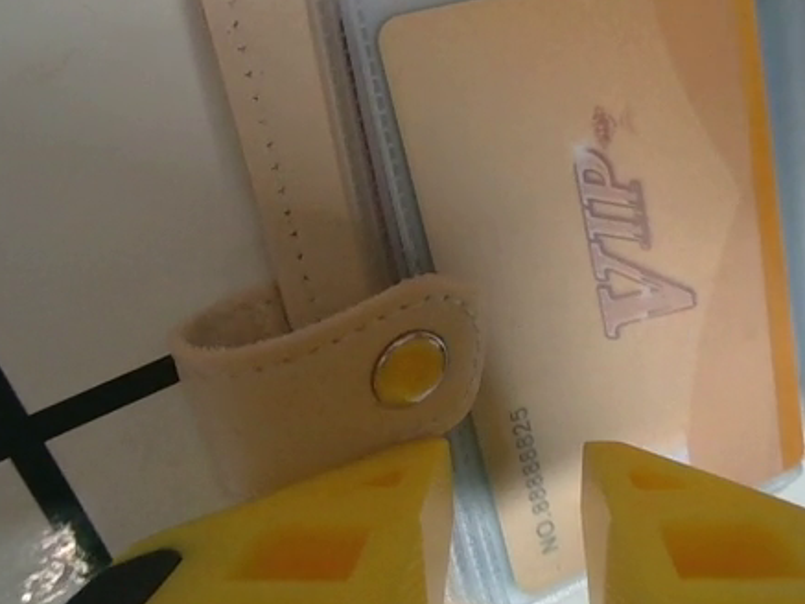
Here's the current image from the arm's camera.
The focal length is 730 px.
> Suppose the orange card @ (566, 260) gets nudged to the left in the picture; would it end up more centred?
Yes.
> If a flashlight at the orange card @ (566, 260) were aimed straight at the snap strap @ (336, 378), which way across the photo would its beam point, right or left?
Left.
